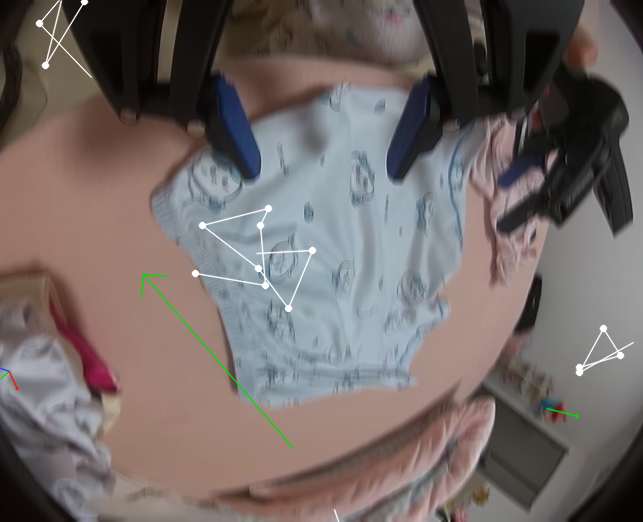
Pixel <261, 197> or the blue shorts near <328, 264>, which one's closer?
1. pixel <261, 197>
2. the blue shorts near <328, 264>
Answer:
1
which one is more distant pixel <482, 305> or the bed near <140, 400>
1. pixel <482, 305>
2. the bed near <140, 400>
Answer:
1
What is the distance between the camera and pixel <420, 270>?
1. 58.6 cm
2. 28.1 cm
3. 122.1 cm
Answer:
2
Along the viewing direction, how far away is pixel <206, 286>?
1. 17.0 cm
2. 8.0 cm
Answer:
1
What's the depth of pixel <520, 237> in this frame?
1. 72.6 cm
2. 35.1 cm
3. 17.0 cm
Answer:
2
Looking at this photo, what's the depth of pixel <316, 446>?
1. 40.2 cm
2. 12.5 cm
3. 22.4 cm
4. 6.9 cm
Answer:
1
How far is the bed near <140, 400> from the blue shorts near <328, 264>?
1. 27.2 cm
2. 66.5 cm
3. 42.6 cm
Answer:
1
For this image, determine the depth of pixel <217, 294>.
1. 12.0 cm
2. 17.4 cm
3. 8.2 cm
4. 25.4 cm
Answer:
2
